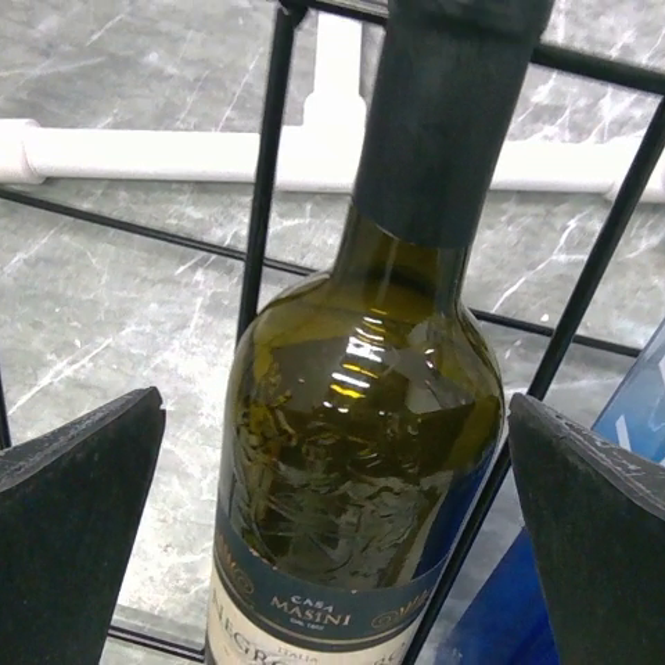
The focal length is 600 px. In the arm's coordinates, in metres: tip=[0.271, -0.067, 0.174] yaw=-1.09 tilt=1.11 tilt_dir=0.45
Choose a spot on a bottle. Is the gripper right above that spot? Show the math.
Bottle: pixel (366, 387)
Where the gripper would land: (334, 406)
Gap right in the picture ≈ 0.007 m
Gap up in the picture ≈ 0.003 m
Picture right, in the arm's axes = (cos(yaw), sin(yaw)) = (cos(-1.09), sin(-1.09)) = (0.462, -0.887)
Picture up, in the arm's axes = (-sin(yaw), cos(yaw)) = (0.887, 0.462)
Move = gap right × picture right + gap up × picture up = 0.007 × (0.462, -0.887) + 0.003 × (0.887, 0.462) = (0.006, -0.005) m
Target = tip + move = (0.271, -0.067) + (0.006, -0.005) = (0.277, -0.072) m
Distance to move = √(0.006² + (-0.005)²) = 0.008 m
Lined up (within 0.02 m)? 0.008 < 0.02, so yes
